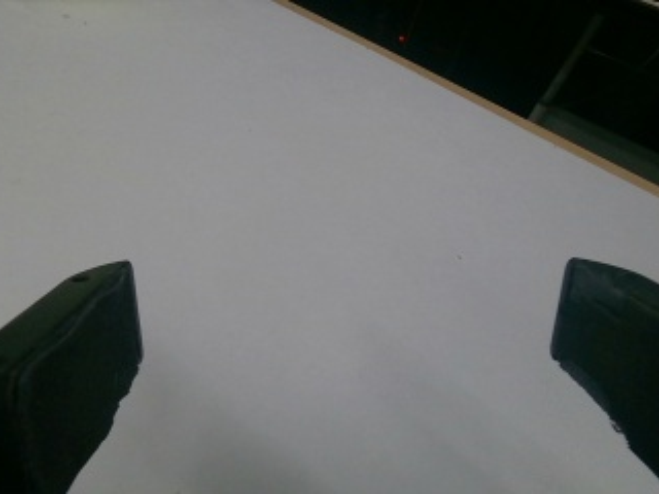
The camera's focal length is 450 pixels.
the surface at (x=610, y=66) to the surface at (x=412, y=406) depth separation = 49 in.
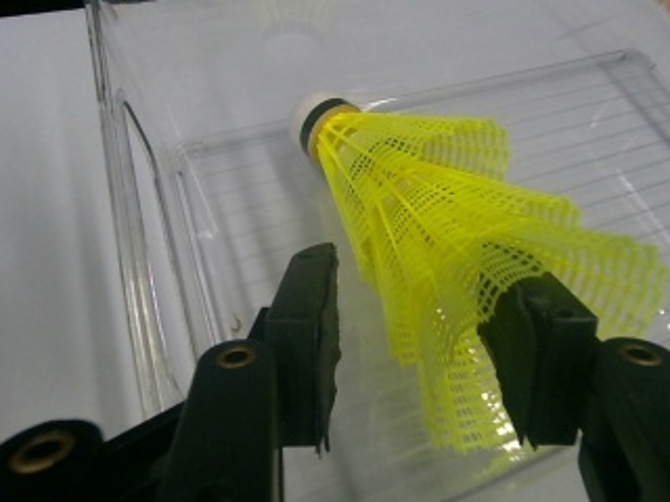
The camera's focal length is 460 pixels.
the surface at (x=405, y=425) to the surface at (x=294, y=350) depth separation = 3 in.
